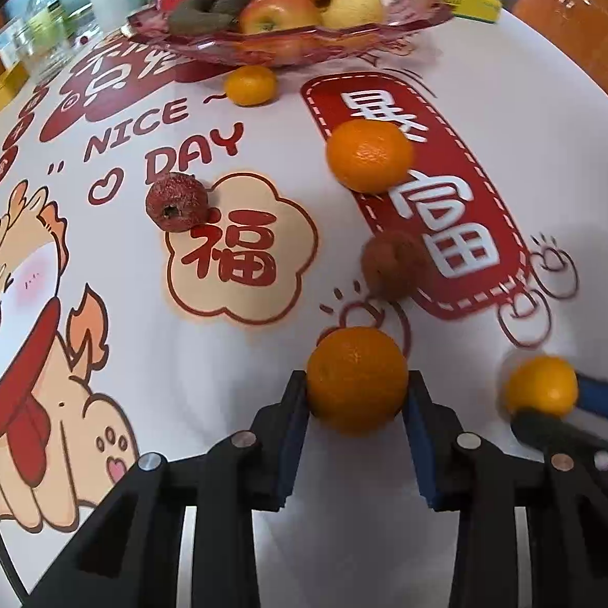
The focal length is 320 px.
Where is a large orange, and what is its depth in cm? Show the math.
Location: (356, 379)
Edges: (307, 385), (408, 376)
Size in pixels = sqrt((408 - 307)^2 + (385 - 376)^2) = 101 px
Actual size ≈ 3.4 cm
Depth = focal length * actual size / size in pixels = 320 * 3.4 / 101 = 10.8 cm
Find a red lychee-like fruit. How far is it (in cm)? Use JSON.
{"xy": [176, 202], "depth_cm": 12.9}
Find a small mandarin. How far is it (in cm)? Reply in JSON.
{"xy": [250, 85], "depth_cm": 16.6}
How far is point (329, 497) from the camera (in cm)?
11.7
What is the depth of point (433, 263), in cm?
15.9
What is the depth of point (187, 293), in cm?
13.8
